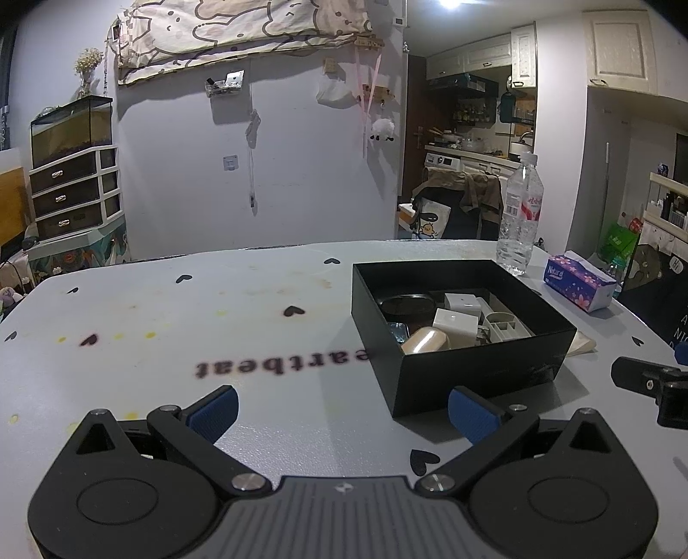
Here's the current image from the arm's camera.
The spot at 208,470 appears at a camera distance of 0.063 metres.
The distance between the lens and the spot at 164,506 is 0.047 metres.
The spot at 446,177 has a depth from the camera of 1.182 metres.
A straight line from the spot at 333,146 to the table at 172,310 would be 0.939 metres long.
